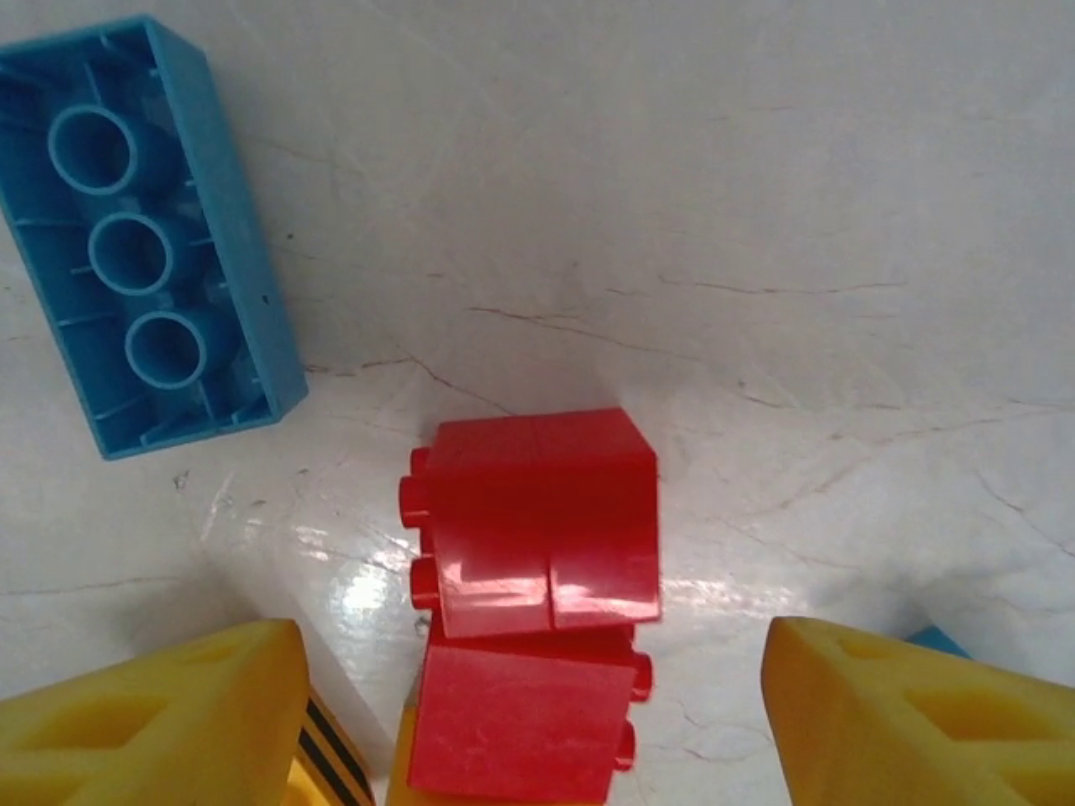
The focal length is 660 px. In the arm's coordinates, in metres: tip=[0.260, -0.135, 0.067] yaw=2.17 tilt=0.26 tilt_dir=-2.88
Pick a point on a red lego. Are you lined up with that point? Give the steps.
Red lego: pixel (524, 712)
Spot straight below the gripper: (522, 589)
Offset right in the image ≈ 0.000 m
Offset up in the image ≈ -0.025 m
Image right, in the arm's axes = (cos(yaw), sin(yaw)) = (cos(2.17), sin(2.17)) = (-0.564, 0.826)
Image up, in the arm's axes = (-sin(yaw), cos(yaw)) = (-0.826, -0.564)
Move = offset right × image right + offset up × image up = 0.000 × (-0.564, 0.826) + (-0.025) × (-0.826, -0.564) = (0.021, 0.014) m
Target = tip + move = (0.260, -0.135) + (0.021, 0.014) = (0.281, -0.121) m
Distance to move = √(0.021² + 0.014²) = 0.025 m
Lined up (within 0.02 m)? 0.025 ≥ 0.02, so no
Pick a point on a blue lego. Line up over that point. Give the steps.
Blue lego: pixel (125, 193)
Spot straight below the gripper: (522, 589)
Offset right in the image ≈ -0.062 m
Offset up in the image ≈ 0.065 m
Image right, in the arm's axes = (cos(yaw), sin(yaw)) = (cos(2.17), sin(2.17)) = (-0.564, 0.826)
Image up, in the arm's axes = (-sin(yaw), cos(yaw)) = (-0.826, -0.564)
Move = offset right × image right + offset up × image up = -0.062 × (-0.564, 0.826) + 0.065 × (-0.826, -0.564) = (-0.019, -0.088) m
Target = tip + move = (0.260, -0.135) + (-0.019, -0.088) = (0.241, -0.223) m
Distance to move = √((-0.019)² + (-0.088)²) = 0.090 m
Lined up already (within 0.02 m)? 0.090 ≥ 0.02, so no
